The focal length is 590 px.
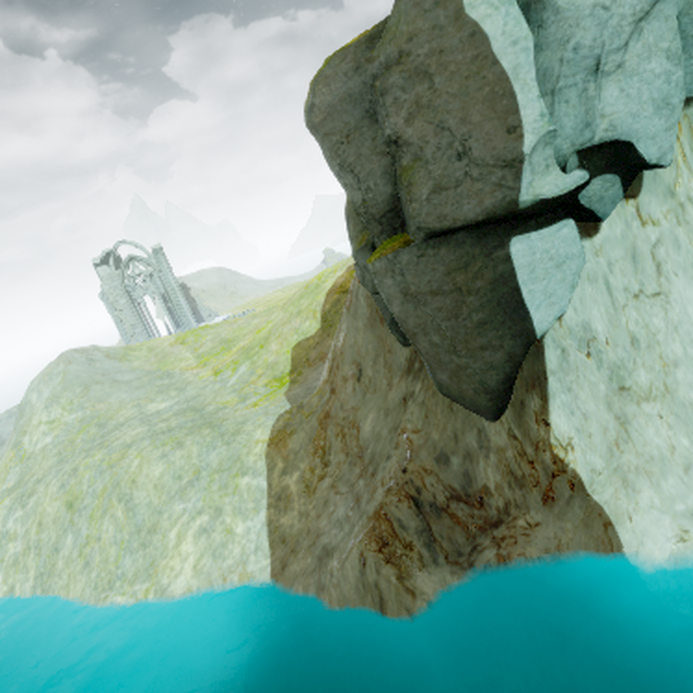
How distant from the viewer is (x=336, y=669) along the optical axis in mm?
16301

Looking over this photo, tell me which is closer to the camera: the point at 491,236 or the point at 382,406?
the point at 491,236

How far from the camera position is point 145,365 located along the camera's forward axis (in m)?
39.1

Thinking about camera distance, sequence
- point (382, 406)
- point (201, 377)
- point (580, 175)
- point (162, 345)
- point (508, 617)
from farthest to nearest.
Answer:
point (162, 345), point (201, 377), point (382, 406), point (508, 617), point (580, 175)

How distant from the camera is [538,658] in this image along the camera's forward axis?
1318 cm

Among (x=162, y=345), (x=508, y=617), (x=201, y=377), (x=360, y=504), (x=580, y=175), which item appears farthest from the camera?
(x=162, y=345)

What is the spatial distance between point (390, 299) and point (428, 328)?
1254 millimetres

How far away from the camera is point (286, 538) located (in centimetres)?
1968

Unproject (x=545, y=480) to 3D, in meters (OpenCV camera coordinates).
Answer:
(5.16, 3.44, 14.89)

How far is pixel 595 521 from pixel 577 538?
0.66 metres

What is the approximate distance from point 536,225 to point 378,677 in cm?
1209

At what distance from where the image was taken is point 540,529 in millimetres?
14655

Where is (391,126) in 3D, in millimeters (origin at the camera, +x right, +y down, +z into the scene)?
(1130, -5266, 13983)

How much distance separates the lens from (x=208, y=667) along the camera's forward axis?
60.8ft

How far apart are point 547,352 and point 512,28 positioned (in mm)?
7684

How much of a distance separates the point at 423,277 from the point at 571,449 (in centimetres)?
574

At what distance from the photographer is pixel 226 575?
66.0ft

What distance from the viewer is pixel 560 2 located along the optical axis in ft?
37.0

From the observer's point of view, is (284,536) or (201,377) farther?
(201,377)

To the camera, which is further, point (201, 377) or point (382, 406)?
point (201, 377)

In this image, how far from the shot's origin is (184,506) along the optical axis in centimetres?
2308

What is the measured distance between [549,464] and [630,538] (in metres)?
2.57

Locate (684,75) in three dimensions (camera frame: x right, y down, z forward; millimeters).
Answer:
(7404, -5941, 12090)
